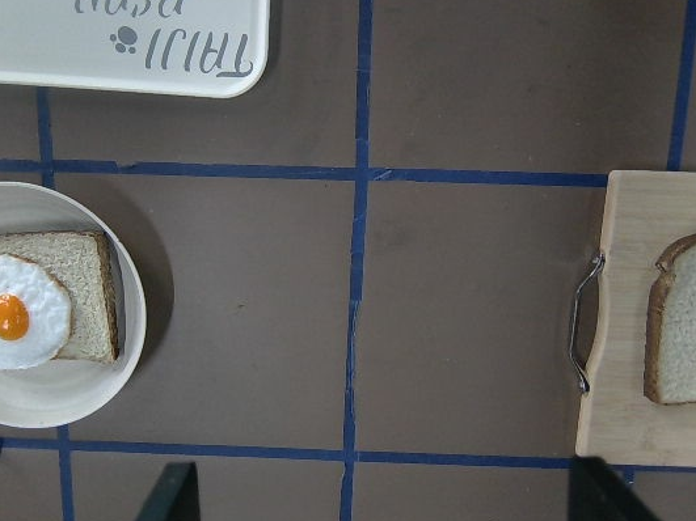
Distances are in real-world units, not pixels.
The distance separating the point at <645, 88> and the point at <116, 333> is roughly four hundred forty-five millimetres.
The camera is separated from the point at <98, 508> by five hundred thirty millimetres.
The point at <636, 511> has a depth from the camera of one hundred twenty millimetres.
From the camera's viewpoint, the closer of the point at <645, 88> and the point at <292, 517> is the point at <645, 88>.
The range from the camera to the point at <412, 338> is four hundred ninety-five millimetres.
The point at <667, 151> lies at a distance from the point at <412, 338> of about two hundred forty-one millimetres.
